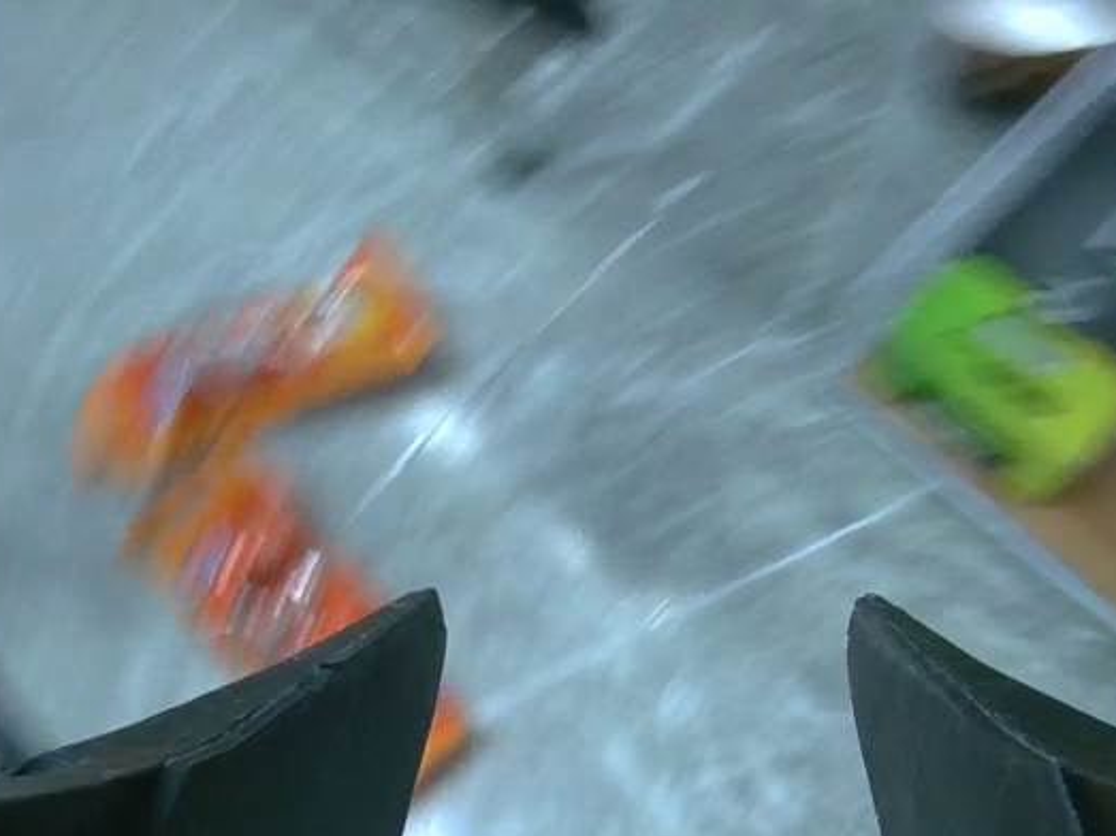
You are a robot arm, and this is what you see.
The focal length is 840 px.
What's the grasp width for the narrow orange blister pack near (199, 384)? Answer: 59 millimeters
